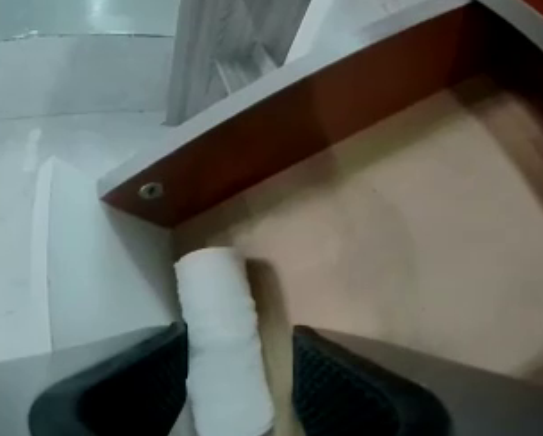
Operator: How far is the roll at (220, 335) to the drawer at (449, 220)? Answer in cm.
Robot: Straight line: 11.1 centimetres.
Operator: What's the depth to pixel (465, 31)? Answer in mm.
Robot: Its depth is about 95 millimetres.
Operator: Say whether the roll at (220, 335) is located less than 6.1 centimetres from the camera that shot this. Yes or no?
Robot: no
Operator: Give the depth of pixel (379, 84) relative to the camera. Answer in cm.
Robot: About 11.1 centimetres.
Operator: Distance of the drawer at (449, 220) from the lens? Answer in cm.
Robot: 11.5 centimetres or so.
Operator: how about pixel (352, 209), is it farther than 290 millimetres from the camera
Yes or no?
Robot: no
